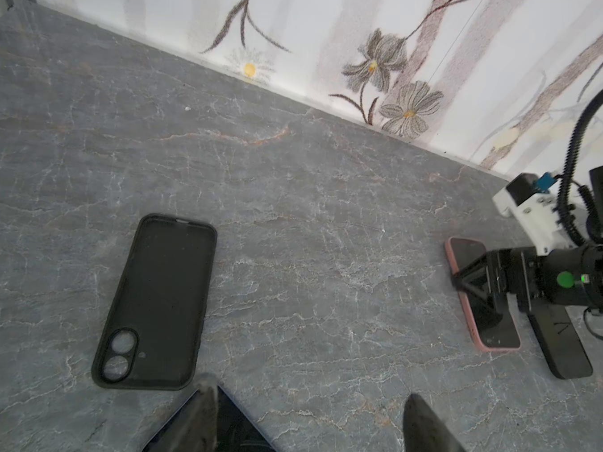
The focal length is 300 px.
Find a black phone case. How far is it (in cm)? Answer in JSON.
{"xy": [150, 314], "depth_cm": 26.3}
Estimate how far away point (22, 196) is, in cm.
27.5
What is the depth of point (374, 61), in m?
0.48
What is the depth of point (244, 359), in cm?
27.6
